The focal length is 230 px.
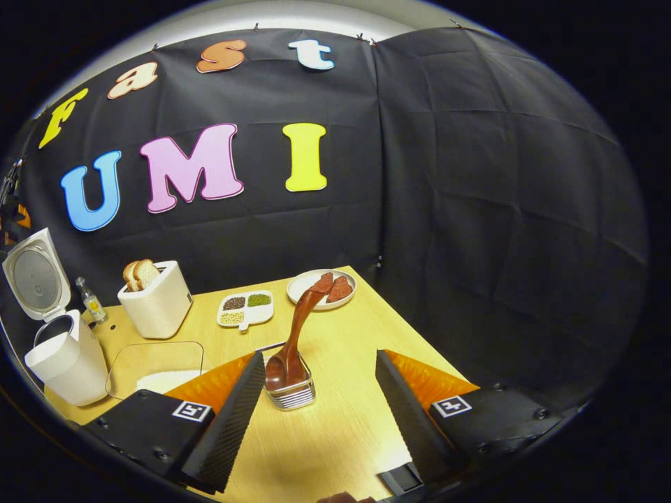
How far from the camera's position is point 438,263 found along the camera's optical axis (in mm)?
841

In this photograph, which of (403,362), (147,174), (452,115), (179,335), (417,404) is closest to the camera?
(417,404)

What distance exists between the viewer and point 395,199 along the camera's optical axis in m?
0.956

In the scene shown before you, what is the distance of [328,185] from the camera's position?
87.7 centimetres

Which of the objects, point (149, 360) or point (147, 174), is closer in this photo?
point (149, 360)

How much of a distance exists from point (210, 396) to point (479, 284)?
872 mm

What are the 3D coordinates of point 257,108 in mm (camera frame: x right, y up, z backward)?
(-273, 605, -631)

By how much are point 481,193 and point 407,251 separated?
1.437 feet

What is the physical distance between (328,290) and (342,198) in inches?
19.20

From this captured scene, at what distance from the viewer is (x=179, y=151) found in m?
0.548

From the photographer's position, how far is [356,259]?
1.061 meters

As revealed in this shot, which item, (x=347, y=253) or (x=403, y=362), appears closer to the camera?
(x=403, y=362)

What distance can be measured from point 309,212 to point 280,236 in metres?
0.155

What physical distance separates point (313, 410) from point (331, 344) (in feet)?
0.592

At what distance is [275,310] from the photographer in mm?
571

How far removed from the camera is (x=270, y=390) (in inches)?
9.63

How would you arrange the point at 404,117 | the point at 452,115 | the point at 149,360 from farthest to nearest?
the point at 404,117
the point at 452,115
the point at 149,360

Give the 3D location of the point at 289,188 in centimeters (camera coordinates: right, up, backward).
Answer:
(-17.0, 26.6, -79.7)

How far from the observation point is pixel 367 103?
2.763ft

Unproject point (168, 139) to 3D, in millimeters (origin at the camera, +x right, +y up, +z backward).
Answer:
(-555, 445, -508)

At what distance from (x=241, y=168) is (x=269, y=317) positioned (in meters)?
0.565

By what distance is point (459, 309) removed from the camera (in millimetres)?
779

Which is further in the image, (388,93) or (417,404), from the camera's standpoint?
(388,93)
